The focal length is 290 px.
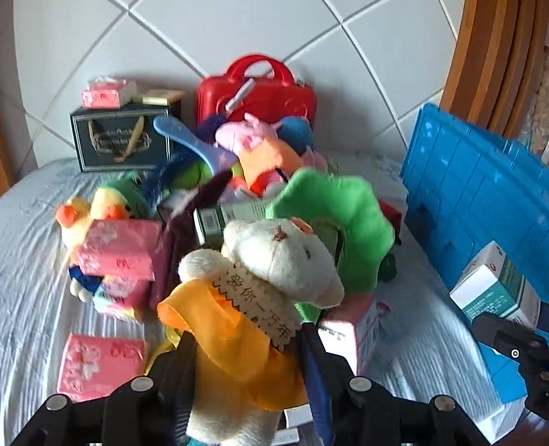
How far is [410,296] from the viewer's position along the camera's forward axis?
501 mm

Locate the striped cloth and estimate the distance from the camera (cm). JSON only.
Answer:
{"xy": [3, 314], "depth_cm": 31.7}

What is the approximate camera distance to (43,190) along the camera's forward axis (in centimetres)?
59.5

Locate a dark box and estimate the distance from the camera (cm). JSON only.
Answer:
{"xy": [121, 138], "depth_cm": 63.3}

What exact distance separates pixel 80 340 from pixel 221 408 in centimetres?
31.3

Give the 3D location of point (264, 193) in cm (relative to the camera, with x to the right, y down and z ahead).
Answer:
(-1.5, -4.8, 47.0)

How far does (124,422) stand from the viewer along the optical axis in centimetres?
5.2

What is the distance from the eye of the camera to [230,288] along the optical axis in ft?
0.342

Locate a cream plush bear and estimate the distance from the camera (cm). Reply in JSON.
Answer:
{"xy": [282, 261], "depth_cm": 11.1}

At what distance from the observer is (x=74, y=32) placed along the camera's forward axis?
523mm

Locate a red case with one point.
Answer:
(254, 95)

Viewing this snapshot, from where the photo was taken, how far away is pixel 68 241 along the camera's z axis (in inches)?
16.64

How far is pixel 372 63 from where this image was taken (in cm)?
81.4

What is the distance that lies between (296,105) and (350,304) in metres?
0.518

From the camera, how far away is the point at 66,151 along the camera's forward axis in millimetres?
726

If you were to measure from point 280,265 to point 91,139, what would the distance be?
0.729 m

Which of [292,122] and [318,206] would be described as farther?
[292,122]

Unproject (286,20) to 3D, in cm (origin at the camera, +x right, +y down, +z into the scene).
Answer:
(4.7, -57.7, 68.2)

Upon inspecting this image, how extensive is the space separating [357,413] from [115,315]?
15.79 inches

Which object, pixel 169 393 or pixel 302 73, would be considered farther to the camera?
pixel 302 73

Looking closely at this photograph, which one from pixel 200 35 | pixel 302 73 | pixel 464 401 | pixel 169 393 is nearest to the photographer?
pixel 169 393
